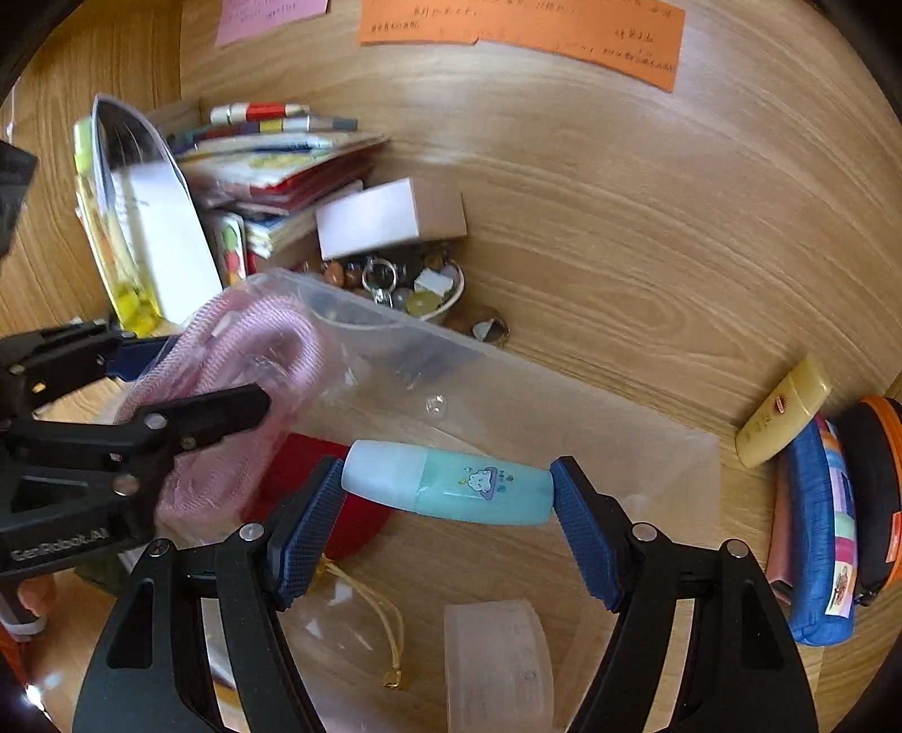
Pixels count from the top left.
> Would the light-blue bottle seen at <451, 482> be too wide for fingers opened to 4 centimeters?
no
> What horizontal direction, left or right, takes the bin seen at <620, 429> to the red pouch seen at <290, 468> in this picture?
left
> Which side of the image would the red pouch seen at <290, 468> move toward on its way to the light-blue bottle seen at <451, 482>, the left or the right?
right
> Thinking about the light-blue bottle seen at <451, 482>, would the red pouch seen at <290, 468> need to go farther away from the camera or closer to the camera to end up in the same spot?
closer
